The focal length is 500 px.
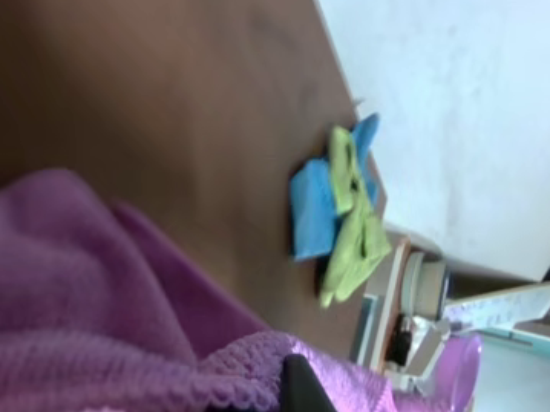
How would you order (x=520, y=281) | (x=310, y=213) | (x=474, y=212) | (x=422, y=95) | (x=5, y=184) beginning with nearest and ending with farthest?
(x=5, y=184)
(x=310, y=213)
(x=422, y=95)
(x=474, y=212)
(x=520, y=281)

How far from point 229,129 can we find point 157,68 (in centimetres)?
10.5

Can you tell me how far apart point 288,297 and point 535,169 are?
1.615 ft

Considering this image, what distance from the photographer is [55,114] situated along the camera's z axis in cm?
24.8

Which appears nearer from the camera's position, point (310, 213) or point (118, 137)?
point (118, 137)

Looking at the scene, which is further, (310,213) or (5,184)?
(310,213)

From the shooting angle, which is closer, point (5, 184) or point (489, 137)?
point (5, 184)

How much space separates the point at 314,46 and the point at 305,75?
3.7 cm

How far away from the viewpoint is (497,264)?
1.370m

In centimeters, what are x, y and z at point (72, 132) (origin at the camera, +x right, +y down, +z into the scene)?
(-10.7, -3.9, 26.0)

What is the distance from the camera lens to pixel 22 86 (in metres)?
0.228

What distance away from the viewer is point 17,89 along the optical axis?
0.226 metres

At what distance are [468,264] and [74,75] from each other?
137.6 centimetres

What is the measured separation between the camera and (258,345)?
0.095 meters

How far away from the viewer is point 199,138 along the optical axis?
371mm

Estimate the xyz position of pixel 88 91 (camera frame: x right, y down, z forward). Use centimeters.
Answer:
(-10.0, -6.2, 26.4)

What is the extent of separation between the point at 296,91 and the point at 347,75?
210 millimetres

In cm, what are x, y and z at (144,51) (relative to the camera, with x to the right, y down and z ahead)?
(-7.9, -9.4, 29.8)

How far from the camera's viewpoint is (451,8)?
21.07 inches

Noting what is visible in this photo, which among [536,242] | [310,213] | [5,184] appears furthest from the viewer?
[536,242]

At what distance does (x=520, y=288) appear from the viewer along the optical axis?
4.645 feet

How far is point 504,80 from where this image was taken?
2.052 ft

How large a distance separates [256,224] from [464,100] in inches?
14.99
